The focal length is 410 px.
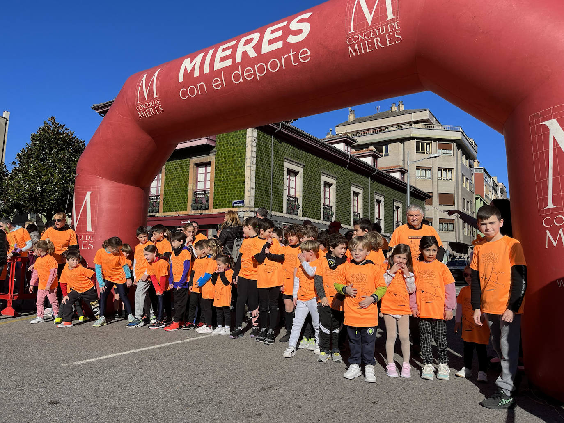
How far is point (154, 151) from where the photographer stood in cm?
727

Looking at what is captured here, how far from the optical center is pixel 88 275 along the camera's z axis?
6871 millimetres

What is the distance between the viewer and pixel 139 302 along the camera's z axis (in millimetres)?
6801

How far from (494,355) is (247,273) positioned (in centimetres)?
348

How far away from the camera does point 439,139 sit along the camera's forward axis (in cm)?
4669

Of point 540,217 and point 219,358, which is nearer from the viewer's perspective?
point 540,217

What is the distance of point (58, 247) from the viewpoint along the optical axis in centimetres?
737

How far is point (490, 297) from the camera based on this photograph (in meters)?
3.66

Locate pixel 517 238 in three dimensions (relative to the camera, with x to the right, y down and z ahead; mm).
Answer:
(2208, 258, 3832)

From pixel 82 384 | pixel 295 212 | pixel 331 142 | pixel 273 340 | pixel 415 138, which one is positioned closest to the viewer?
pixel 82 384

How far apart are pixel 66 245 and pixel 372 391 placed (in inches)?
242

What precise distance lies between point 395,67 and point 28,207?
21.5 meters

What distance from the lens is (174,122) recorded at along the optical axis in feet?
21.8

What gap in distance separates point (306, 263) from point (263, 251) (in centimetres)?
86

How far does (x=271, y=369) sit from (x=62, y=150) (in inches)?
844

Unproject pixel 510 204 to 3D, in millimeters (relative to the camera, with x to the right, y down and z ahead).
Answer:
(2534, -82, 4547)

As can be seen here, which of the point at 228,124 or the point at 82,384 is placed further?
the point at 228,124

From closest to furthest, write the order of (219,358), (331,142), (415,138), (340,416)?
1. (340,416)
2. (219,358)
3. (331,142)
4. (415,138)

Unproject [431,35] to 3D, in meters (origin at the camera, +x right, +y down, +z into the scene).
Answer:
(1.58, -1.87, 4.33)

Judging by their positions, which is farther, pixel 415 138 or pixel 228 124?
pixel 415 138

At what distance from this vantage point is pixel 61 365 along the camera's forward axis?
4.25 meters

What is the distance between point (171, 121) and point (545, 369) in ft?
19.1

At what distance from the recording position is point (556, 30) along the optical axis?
3.54 metres
